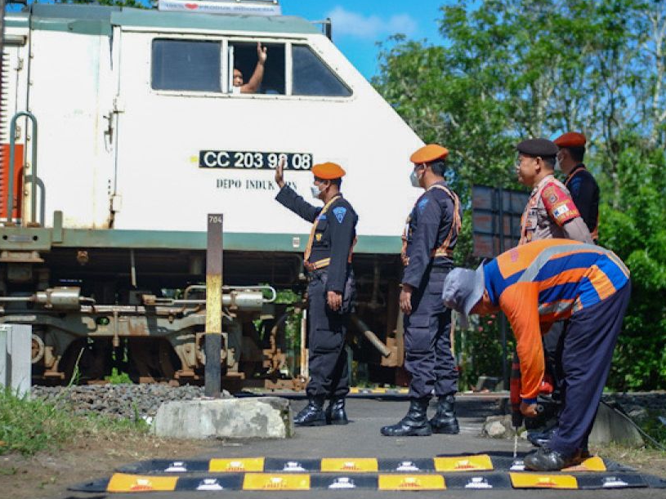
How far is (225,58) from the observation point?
37.0 feet

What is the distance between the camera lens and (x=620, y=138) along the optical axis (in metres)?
28.6

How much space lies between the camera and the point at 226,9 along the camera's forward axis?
38.0 feet

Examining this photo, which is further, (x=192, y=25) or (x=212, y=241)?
(x=192, y=25)

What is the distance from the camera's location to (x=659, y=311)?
56.5 feet

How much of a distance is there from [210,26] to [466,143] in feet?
59.0

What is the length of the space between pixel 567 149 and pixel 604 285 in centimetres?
232

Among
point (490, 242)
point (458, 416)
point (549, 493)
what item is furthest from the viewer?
point (490, 242)

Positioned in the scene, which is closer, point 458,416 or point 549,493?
point 549,493

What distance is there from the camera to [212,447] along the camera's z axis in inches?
289

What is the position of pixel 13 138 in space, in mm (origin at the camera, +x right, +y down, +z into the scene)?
(-3113, -1084, 10968)

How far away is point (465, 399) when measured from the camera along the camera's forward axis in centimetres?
1261

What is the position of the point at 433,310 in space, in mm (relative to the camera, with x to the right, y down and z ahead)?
(709, 432, 7857)

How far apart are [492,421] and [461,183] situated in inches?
775

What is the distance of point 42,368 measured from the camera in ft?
35.7

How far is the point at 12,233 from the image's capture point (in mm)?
10630

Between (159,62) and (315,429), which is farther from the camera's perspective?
(159,62)

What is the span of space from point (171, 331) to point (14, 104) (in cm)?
274

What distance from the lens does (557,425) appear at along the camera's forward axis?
612cm

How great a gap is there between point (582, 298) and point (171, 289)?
767 centimetres

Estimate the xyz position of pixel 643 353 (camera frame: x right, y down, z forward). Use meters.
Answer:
(4.81, 1.61, 17.14)

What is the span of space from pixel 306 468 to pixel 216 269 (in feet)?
11.6

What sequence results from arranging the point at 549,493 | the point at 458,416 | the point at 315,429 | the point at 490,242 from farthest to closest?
1. the point at 490,242
2. the point at 458,416
3. the point at 315,429
4. the point at 549,493
